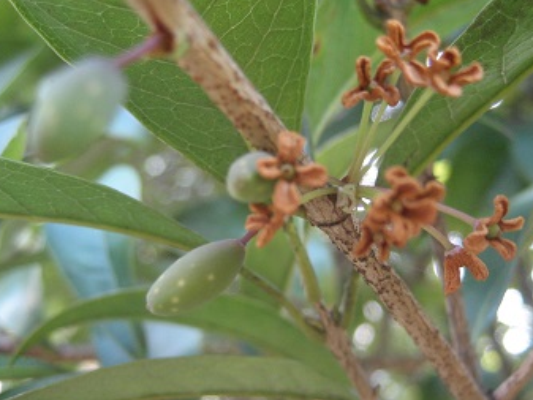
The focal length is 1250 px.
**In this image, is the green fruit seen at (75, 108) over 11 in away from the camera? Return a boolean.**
False

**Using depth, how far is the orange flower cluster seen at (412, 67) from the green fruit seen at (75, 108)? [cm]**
~6.1 cm

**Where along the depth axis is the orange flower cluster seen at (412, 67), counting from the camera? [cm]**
~20.7 cm

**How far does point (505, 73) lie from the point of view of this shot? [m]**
~0.244 m

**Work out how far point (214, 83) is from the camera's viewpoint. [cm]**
~19.1 cm

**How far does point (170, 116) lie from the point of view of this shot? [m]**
~0.234 m

